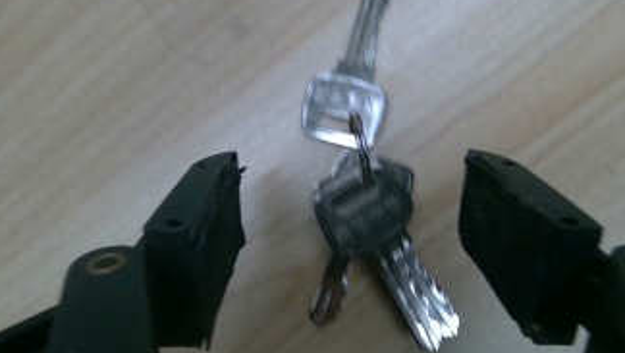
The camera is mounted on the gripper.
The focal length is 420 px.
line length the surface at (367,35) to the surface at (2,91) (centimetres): 11.9
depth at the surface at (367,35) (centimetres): 12.6
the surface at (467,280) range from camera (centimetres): 12.1
